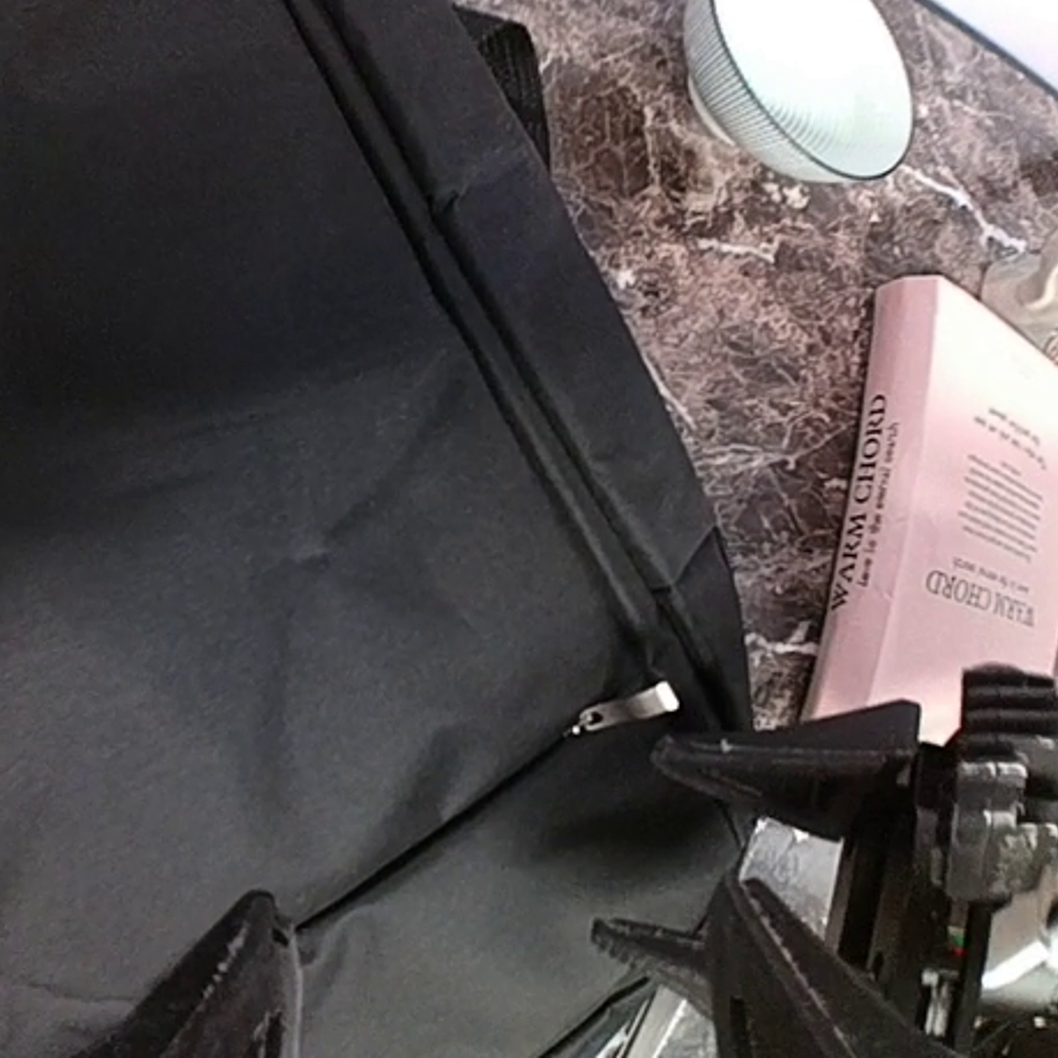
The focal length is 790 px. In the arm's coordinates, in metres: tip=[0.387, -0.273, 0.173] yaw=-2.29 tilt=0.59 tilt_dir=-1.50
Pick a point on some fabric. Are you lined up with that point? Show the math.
Fabric: pixel (116, 412)
Where the gripper would land: (323, 724)
Offset right in the picture ~ -0.045 m
Offset up in the picture ~ 0.075 m
Picture right, in the arm's axes = (cos(yaw), sin(yaw)) = (cos(-2.29), sin(-2.29)) = (-0.659, -0.752)
Picture up, in the arm's axes = (-sin(yaw), cos(yaw)) = (0.752, -0.659)
Move = offset right * picture right + offset up * picture up = -0.045 * (-0.659, -0.752) + 0.075 * (0.752, -0.659) = (0.086, -0.016) m
New position = tip + move = (0.387, -0.273) + (0.086, -0.016) = (0.473, -0.289) m
Distance to move = sqrt(0.086**2 + (-0.016)**2) = 0.087 m
Lined up (within 0.02 m)? 0.087 >= 0.02, so no
